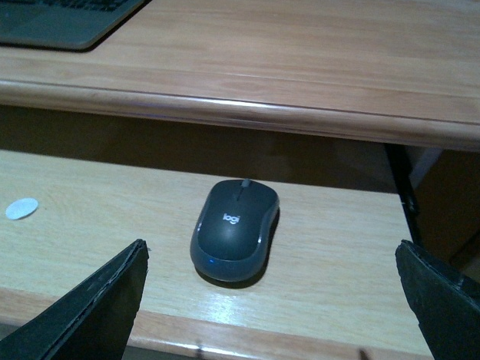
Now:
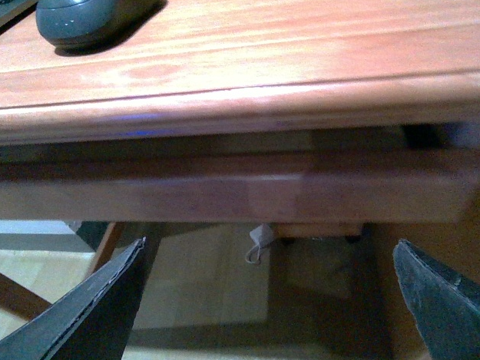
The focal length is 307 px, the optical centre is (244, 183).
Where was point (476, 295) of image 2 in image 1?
on the gripper
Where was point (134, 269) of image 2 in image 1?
on the gripper
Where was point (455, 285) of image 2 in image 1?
on the gripper
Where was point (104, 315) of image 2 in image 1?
on the gripper
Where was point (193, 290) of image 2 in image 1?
hidden
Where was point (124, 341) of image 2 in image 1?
on the gripper
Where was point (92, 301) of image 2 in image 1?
on the gripper
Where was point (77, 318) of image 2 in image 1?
on the gripper
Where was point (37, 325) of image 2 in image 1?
on the gripper
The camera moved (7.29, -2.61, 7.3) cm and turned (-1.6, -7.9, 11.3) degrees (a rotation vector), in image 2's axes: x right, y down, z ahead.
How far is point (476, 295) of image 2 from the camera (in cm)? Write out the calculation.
Same point in image 1: it moves with the camera, so can't triangulate
Depth ≈ 7.3 cm
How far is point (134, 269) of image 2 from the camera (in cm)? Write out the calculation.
Same point in image 1: it moves with the camera, so can't triangulate
Depth ≈ 8.9 cm
